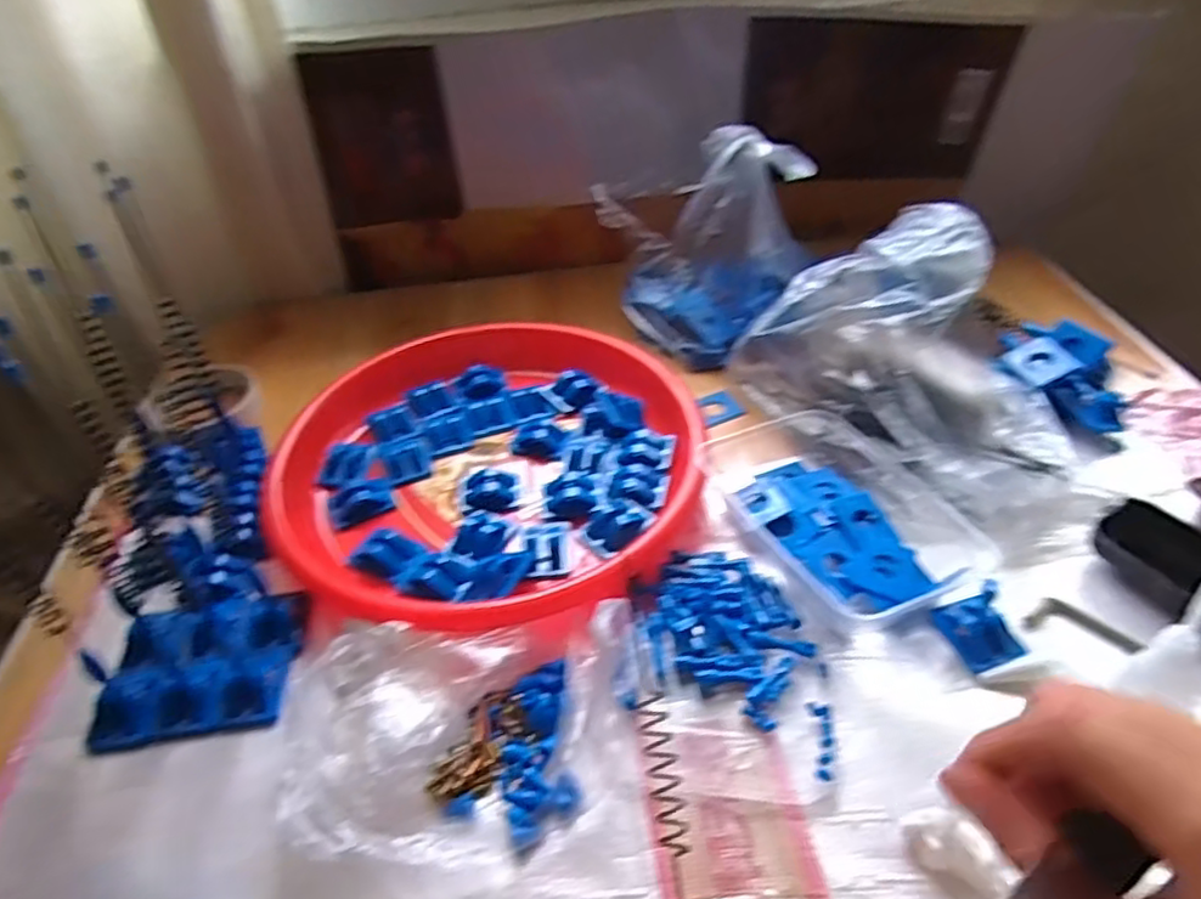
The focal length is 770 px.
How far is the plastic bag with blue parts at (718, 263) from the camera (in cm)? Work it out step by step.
Opposite edges: (718, 127), (716, 370)
Physical span ≈ 20.0 cm
Span in pixels = √((718 − 716)² + (370 − 127)²) = 243 px
Distance = focal length × physical span / span in pixels = 770 × 20.0 / 243 = 63.4 cm
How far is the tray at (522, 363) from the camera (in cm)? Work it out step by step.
Opposite edges: (262, 485), (705, 483)
Physical span ≈ 32.1 cm
Span in pixels = √((705 − 262)² + (485 − 483)²) = 443 px
Distance = focal length × physical span / span in pixels = 770 × 32.1 / 443 = 55.8 cm
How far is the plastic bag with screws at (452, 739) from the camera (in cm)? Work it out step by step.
Opposite edges: (285, 737), (617, 737)
Physical span ≈ 16.9 cm
Span in pixels = 617 − 285 = 332 px
Distance = focal length × physical span / span in pixels = 770 × 16.9 / 332 = 39.2 cm
